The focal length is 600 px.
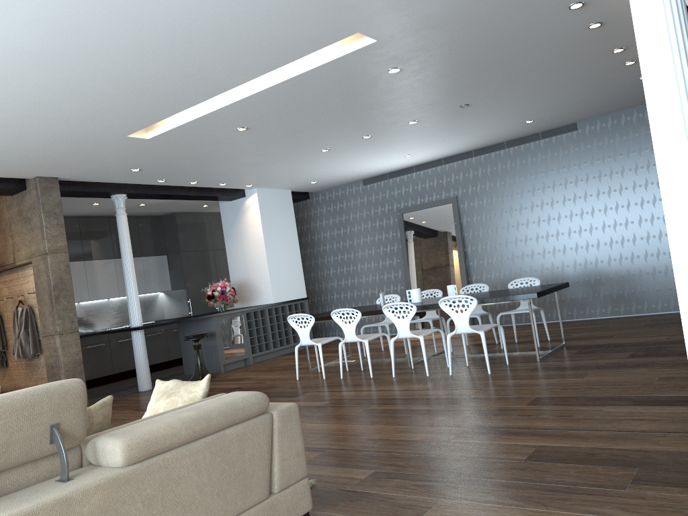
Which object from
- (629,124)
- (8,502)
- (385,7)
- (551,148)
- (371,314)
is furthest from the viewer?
(551,148)

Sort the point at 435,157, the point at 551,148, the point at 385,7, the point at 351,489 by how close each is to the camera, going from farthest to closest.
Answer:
the point at 435,157 → the point at 551,148 → the point at 385,7 → the point at 351,489

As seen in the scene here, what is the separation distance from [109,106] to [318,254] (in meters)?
7.11

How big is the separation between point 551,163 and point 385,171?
2.95m

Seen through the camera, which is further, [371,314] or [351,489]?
[371,314]

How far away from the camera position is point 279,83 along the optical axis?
5.37 meters

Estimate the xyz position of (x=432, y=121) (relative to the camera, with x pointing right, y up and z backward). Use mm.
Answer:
(1131, 1750, -7626)

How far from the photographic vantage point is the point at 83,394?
2.29 meters

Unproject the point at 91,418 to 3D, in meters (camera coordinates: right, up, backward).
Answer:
(-1.06, -0.67, -2.49)

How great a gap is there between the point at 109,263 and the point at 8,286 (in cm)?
280

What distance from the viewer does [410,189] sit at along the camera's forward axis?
10.8m

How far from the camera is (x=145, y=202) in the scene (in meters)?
10.3

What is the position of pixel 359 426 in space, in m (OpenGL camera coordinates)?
(0.12, -1.33, -4.71)

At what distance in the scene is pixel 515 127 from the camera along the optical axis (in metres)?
8.76

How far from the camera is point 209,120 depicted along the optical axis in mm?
6161

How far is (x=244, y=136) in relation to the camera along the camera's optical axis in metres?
7.00

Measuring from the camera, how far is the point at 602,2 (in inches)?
183

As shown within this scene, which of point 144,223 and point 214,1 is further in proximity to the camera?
point 144,223

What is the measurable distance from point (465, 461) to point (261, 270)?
24.5ft

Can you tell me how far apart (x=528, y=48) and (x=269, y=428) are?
14.1ft

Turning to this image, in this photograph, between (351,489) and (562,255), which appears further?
(562,255)

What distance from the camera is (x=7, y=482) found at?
83.6 inches

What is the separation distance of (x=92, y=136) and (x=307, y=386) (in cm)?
357
